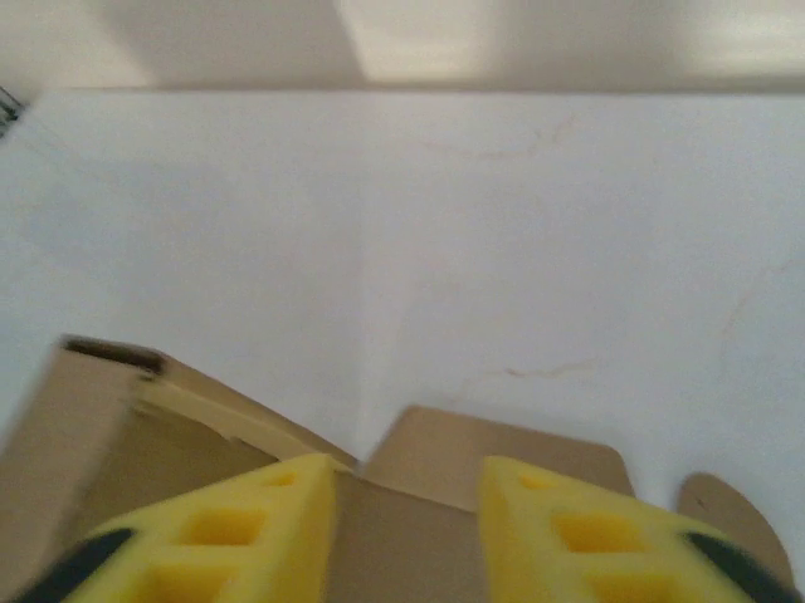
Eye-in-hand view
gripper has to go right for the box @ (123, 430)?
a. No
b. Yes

a. No

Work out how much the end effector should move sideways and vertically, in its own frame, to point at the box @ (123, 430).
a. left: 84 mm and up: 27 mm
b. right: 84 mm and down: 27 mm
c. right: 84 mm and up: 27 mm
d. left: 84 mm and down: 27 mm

d. left: 84 mm and down: 27 mm

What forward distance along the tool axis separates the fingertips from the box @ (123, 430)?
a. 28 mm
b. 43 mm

b. 43 mm

